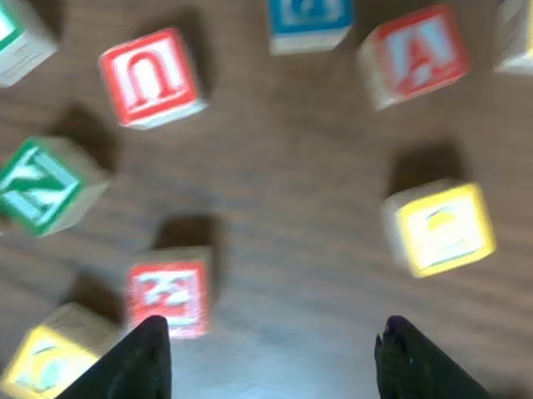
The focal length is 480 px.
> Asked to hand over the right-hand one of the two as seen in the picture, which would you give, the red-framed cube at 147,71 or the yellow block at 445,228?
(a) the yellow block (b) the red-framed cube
(a)
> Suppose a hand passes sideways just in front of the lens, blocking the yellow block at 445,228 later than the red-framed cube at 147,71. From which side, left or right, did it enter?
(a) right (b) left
(b)
